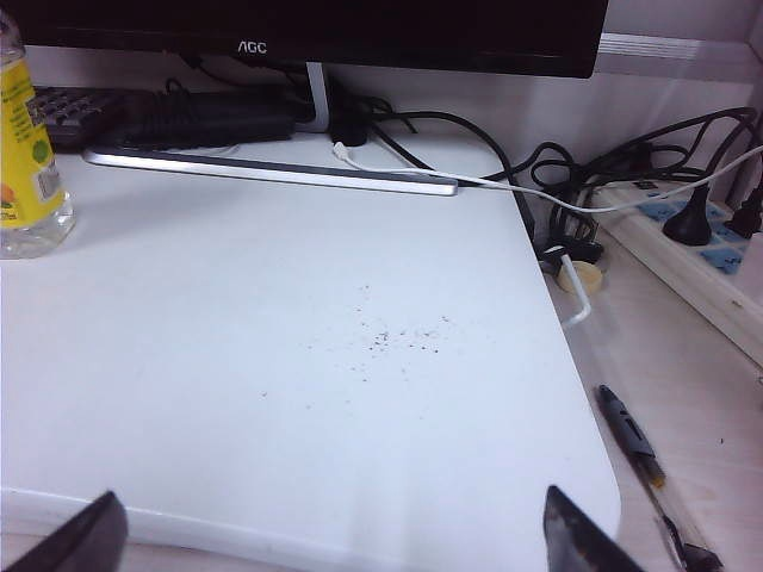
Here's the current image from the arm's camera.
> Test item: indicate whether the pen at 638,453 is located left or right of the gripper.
Confirmed: right.
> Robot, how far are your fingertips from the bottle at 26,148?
Roughly 30.5cm.
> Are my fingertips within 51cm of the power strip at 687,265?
yes
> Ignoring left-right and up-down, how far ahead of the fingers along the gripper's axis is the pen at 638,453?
13.9cm from the fingertips.
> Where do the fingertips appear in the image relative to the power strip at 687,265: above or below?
The fingertips appear below the power strip at 687,265 in the image.
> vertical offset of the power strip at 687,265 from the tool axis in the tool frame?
The gripper should go 12.4cm down.
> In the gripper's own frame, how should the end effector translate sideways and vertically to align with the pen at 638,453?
Move the gripper 13.8cm right and 14.4cm down.
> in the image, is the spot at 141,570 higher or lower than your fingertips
The spot at 141,570 is lower in the image.
